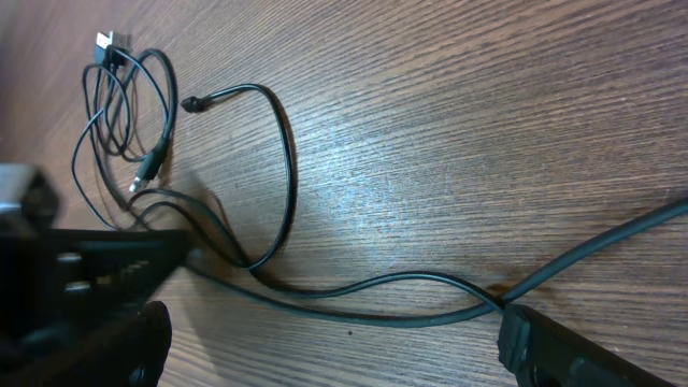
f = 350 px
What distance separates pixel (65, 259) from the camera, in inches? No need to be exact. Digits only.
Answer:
7
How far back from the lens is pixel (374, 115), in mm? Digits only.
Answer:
162
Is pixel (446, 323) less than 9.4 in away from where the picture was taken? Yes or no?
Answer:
Yes
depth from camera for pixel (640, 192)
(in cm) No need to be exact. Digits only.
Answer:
11
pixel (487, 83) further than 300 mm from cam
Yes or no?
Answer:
No
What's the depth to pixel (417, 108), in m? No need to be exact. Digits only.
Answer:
0.15
